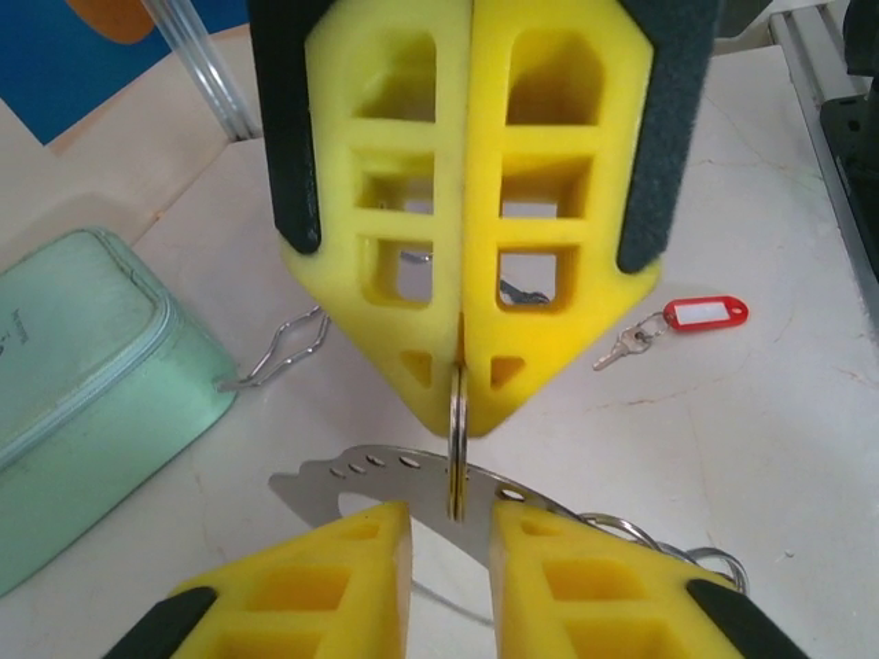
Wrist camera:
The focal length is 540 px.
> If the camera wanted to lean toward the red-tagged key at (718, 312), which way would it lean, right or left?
Right
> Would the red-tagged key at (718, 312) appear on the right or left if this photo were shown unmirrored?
Right
